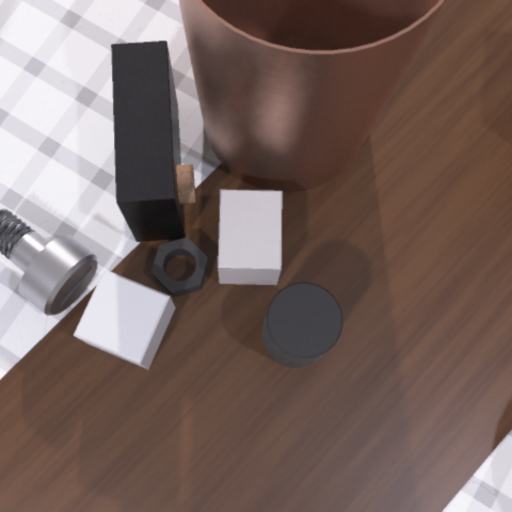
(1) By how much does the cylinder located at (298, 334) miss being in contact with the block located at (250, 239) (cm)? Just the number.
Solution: 1.0
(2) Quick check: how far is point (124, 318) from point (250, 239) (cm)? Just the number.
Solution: 7.0
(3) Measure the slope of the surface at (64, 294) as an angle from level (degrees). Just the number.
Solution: 89
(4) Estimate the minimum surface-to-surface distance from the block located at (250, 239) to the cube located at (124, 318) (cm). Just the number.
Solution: 2.6
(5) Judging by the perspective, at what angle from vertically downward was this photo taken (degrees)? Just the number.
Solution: 14
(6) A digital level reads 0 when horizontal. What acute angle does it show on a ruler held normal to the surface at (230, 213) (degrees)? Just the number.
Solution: 90
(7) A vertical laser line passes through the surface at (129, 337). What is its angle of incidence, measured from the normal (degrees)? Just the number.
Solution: 0
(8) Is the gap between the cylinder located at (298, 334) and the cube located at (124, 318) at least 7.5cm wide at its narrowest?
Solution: No.
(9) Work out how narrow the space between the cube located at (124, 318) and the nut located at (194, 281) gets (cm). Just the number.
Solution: 0.5
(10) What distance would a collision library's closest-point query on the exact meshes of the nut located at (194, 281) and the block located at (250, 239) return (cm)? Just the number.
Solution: 0.6
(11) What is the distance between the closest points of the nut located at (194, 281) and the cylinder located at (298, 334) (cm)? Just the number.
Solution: 3.6
